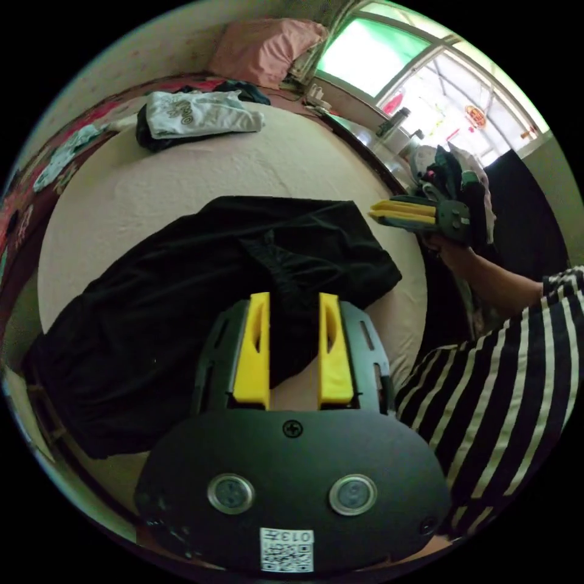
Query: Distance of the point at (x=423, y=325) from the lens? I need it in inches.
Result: Roughly 18.9 inches
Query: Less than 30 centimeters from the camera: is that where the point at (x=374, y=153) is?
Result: No
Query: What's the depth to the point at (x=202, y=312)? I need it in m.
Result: Roughly 0.224 meters
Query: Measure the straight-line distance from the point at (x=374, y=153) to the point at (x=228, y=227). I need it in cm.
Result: Roughly 84.7 centimeters
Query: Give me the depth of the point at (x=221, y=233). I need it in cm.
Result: Roughly 26.1 centimeters
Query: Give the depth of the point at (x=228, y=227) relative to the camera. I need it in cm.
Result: Roughly 27.0 centimeters
